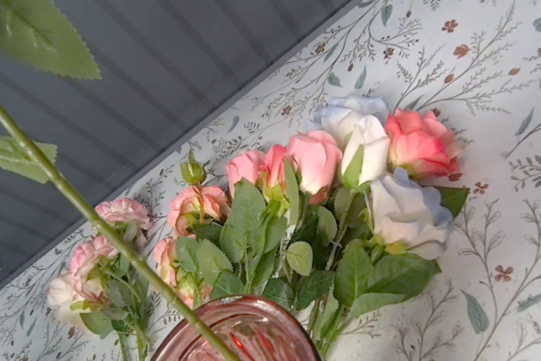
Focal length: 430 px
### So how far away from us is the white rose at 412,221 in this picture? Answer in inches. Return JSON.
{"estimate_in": 13.1}

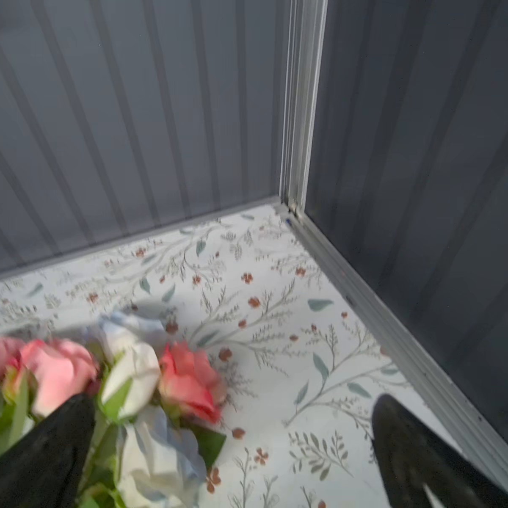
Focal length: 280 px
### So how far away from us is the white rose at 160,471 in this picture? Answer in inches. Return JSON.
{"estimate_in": 7.8}

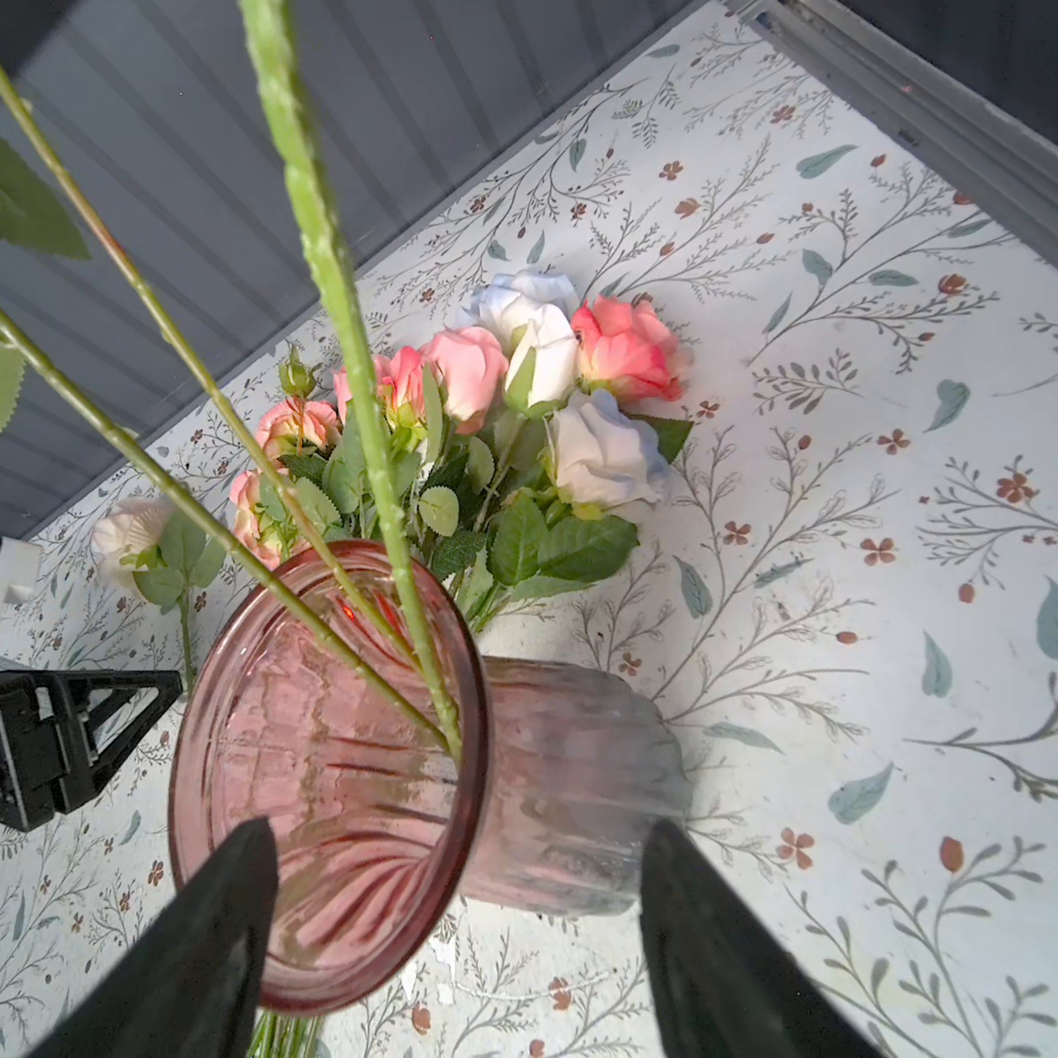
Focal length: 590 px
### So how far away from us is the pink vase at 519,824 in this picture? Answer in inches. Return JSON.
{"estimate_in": 7.3}

